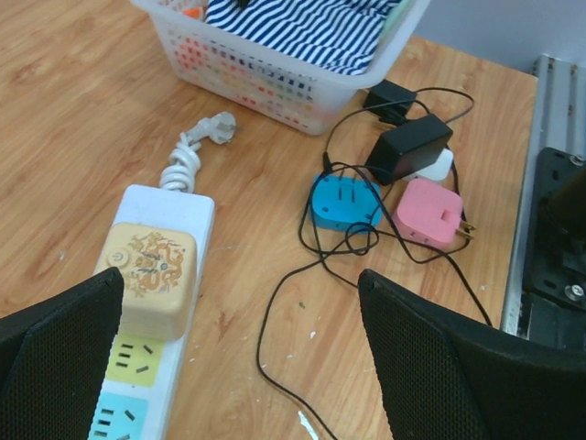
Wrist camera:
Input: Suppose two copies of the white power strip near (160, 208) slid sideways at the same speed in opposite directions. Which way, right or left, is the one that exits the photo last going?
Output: Right
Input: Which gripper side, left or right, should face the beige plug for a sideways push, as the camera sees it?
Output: Left
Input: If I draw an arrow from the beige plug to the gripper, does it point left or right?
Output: Right
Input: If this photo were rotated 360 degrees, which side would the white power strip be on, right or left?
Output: Left
